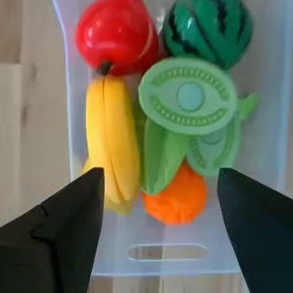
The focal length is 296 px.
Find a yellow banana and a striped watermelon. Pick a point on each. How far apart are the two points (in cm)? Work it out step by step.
Yellow banana: pixel (112, 138), depth ≈ 19.4 cm
Striped watermelon: pixel (208, 24), depth ≈ 19.1 cm
Offset across the image ≈ 9.8 cm
Depth offset = 19.4 - 19.1 = 0.3 cm
Straight-line distance = sqrt(offset across the image^2 + depth offset^2) = sqrt(9.8^2 + 0.3^2) = 9.8 cm
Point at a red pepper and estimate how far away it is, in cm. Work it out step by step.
Location: (115, 29)
Edge pixels: (79, 53), (151, 18)
Size in pixels = sqrt((151 - 79)^2 + (53 - 18)^2) = 80 px
Real size ≈ 5.7 cm
Depth = focal length * real size / size in pixels = 296 * 5.7 / 80 = 21.1 cm
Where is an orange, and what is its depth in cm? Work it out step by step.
Location: (175, 201)
Edge pixels: (154, 218), (203, 178)
Size in pixels = sqrt((203 - 154)^2 + (218 - 178)^2) = 63 px
Real size ≈ 5.0 cm
Depth = focal length * real size / size in pixels = 296 * 5.0 / 63 = 23.5 cm
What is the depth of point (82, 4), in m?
0.245
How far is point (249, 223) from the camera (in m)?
0.085
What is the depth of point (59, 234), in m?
0.060
